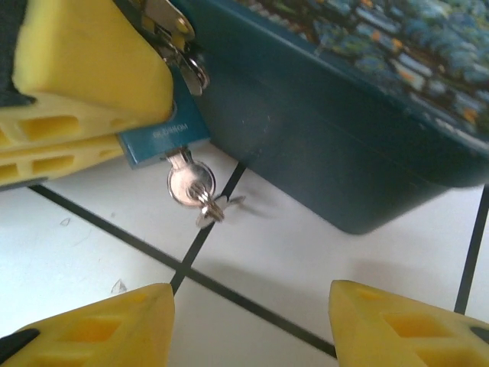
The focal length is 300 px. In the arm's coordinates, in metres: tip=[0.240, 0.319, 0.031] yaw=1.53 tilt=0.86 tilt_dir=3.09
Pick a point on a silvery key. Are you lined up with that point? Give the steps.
Silvery key: pixel (189, 184)
Spot straight below the gripper: (250, 301)
Offset right in the picture ≈ -0.016 m
Offset up in the picture ≈ 0.028 m
Picture right, in the arm's axes = (cos(yaw), sin(yaw)) = (cos(1.53), sin(1.53)) = (0.041, 0.999)
Picture up, in the arm's axes = (-sin(yaw), cos(yaw)) = (-0.999, 0.041)
Move = offset right × picture right + offset up × picture up = -0.016 × (0.041, 0.999) + 0.028 × (-0.999, 0.041) = (-0.029, -0.015) m
Target = tip + move = (0.240, 0.319) + (-0.029, -0.015) = (0.211, 0.304) m
Length of the move = √((-0.029)² + (-0.015)²) = 0.033 m
Lined up (within 0.02 m)? 0.033 ≥ 0.02, so no
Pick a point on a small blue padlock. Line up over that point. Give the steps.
Small blue padlock: pixel (162, 135)
Spot straight below the gripper: (250, 301)
Offset right in the picture ≈ -0.023 m
Offset up in the picture ≈ 0.039 m
Picture right, in the arm's axes = (cos(yaw), sin(yaw)) = (cos(1.53), sin(1.53)) = (0.041, 0.999)
Picture up, in the arm's axes = (-sin(yaw), cos(yaw)) = (-0.999, 0.041)
Move = offset right × picture right + offset up × picture up = -0.023 × (0.041, 0.999) + 0.039 × (-0.999, 0.041) = (-0.040, -0.021) m
Target = tip + move = (0.240, 0.319) + (-0.040, -0.021) = (0.200, 0.298) m
Length of the move = √((-0.040)² + (-0.021)²) = 0.045 m
Lined up to begin with (within 0.02 m)? 0.045 ≥ 0.02, so no
